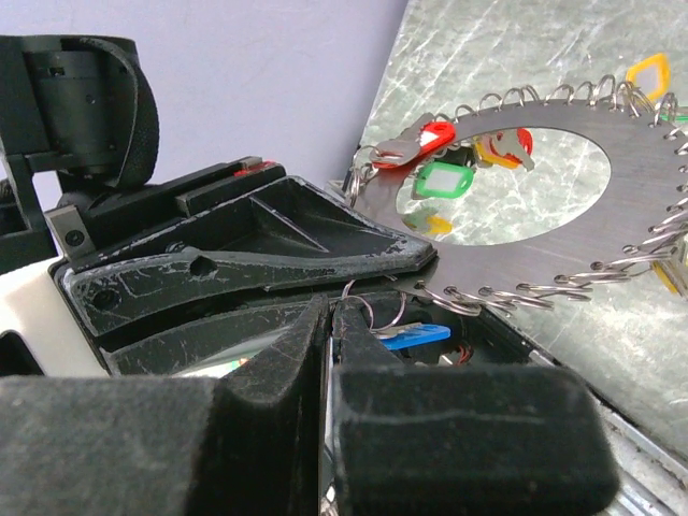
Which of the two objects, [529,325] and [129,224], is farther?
[529,325]

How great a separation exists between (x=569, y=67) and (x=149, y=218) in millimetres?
409

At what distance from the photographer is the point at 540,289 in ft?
0.422

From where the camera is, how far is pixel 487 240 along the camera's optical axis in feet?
1.583

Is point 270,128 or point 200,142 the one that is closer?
point 200,142

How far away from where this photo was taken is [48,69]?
0.607 ft

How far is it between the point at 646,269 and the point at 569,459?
11.3cm

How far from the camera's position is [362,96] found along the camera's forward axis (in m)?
0.613

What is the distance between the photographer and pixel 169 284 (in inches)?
5.77

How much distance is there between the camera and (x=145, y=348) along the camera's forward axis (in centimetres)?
15.3

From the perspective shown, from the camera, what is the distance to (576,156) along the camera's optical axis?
405mm

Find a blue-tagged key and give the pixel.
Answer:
(414, 334)

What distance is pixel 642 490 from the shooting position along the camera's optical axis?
385 mm

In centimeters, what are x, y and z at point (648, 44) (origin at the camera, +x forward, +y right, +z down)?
(35.7, 25.3, -17.9)

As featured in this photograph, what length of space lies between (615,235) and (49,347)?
7.88 inches

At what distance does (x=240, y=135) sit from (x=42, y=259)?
15.21 inches

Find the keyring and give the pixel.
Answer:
(559, 215)

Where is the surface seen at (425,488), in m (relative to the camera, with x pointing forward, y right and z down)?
(0.035, 0.006, 0.020)
